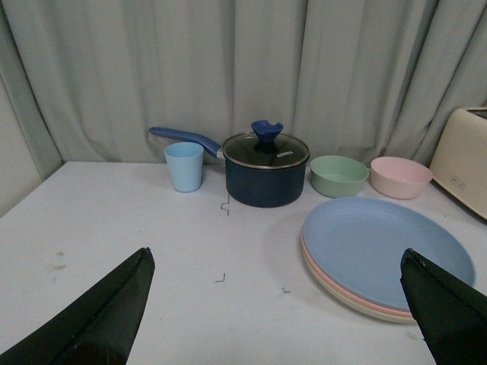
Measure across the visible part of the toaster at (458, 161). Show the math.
True size ≈ 18.4 cm
Edges: (458, 109), (458, 200)
Size in pixels = 200 - 109 = 91 px
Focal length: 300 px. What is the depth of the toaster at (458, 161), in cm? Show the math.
Distance = focal length * true size / size in pixels = 300 * 18.4 / 91 = 60.7 cm
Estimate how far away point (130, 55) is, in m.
0.558
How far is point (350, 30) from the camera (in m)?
0.530
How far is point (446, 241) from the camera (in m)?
0.440
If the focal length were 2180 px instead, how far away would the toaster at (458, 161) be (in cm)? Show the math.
Distance = focal length * true size / size in pixels = 2180 * 18.4 / 91 = 440.8 cm
